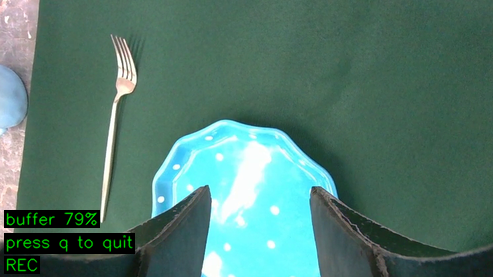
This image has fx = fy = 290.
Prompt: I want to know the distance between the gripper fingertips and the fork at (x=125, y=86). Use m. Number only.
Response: 0.232

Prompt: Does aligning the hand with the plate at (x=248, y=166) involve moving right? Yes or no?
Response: No

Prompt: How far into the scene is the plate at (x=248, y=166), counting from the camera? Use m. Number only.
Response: 0.257

